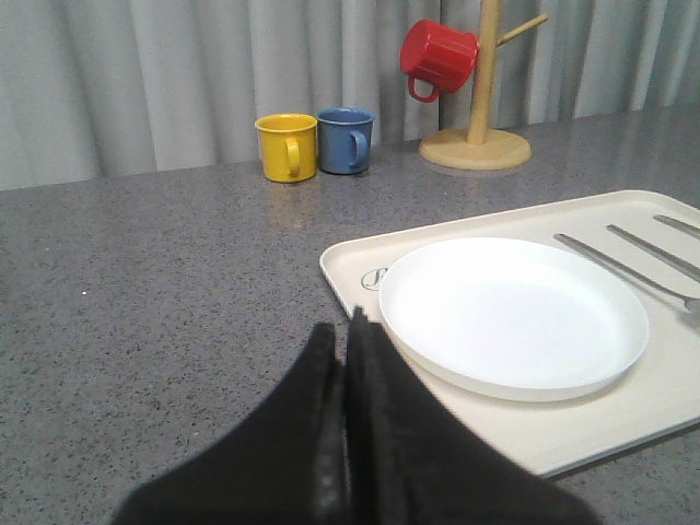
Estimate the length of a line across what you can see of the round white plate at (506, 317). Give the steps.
Actual size ≈ 17.6 cm
Edges: (380, 297), (646, 341)
Size in pixels = sqrt((646 - 380)^2 + (341 - 297)^2) = 270 px
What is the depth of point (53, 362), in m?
0.37
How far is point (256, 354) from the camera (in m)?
0.37
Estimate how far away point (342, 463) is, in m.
0.08
